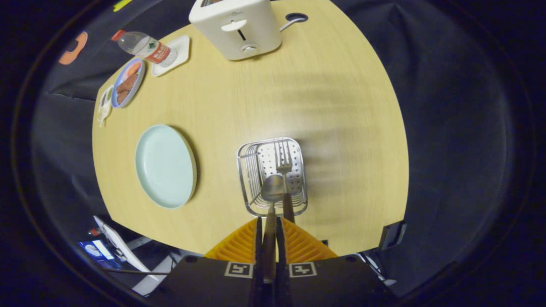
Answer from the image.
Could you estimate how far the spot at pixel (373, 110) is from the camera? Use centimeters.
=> 26.1 centimeters
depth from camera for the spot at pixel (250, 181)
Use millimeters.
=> 290 millimeters
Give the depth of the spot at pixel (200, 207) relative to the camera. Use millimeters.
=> 310 millimeters
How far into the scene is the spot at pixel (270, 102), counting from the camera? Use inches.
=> 11.3 inches
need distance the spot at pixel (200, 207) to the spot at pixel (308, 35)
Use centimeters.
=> 51.1 centimeters
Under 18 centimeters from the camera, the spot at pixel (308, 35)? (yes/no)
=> No
